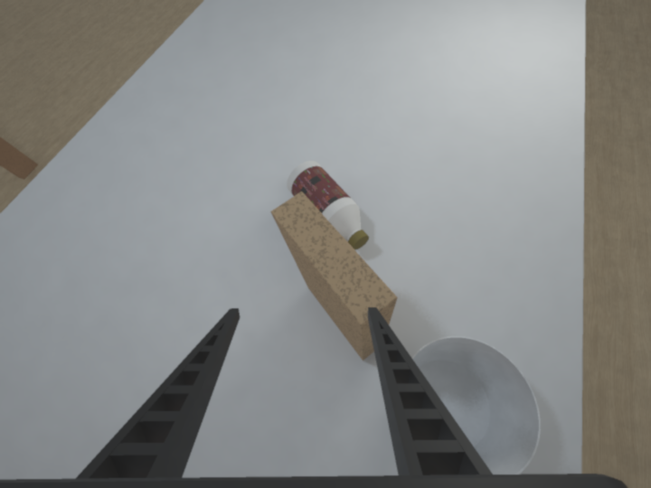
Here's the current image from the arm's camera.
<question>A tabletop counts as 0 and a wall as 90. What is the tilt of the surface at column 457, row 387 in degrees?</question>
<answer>0 degrees.</answer>
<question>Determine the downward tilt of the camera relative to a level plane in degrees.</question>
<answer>62 degrees.</answer>
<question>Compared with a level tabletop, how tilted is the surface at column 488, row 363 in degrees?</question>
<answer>82 degrees.</answer>
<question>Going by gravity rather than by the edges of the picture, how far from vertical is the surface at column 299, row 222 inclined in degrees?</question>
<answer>90 degrees.</answer>
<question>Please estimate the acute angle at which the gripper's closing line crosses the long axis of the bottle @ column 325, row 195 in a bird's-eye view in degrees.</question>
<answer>56 degrees.</answer>
